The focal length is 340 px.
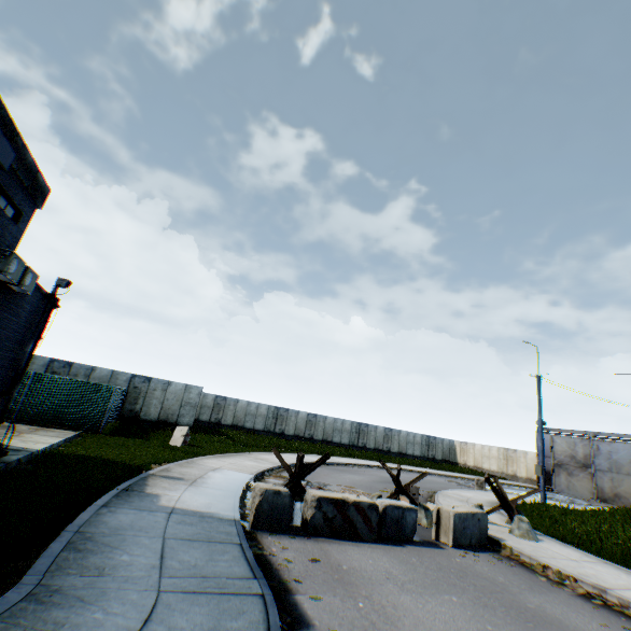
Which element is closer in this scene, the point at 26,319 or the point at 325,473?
the point at 26,319

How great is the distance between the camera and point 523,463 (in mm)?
39229

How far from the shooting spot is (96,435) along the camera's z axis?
17075mm

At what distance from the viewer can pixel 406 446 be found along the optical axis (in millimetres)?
45868

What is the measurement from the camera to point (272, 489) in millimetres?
8286

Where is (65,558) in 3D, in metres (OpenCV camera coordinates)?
(-3.38, 3.28, 4.79)

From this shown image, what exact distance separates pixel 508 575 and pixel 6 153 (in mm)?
13202

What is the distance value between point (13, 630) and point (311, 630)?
3.19 meters

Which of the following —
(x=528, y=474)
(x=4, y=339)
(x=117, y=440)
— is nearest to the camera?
(x=4, y=339)

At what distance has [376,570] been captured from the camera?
22.4 feet

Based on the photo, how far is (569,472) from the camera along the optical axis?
35.0 metres

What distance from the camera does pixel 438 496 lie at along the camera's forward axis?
54.5 ft

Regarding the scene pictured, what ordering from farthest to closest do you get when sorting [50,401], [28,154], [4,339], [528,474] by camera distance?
[528,474] > [50,401] > [4,339] > [28,154]

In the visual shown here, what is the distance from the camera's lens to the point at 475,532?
32.7ft

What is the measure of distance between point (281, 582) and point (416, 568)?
330cm

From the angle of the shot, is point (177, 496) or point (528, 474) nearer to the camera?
point (177, 496)

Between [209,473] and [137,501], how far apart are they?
4.88m

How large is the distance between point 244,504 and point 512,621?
22.0 feet

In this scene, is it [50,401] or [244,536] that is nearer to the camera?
[244,536]

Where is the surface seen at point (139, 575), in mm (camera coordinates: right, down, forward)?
(-2325, 3442, 4686)

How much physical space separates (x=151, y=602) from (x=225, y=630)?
0.98m

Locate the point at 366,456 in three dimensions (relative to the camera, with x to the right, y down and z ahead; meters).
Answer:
(5.15, 14.10, 34.87)

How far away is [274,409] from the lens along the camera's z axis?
132ft
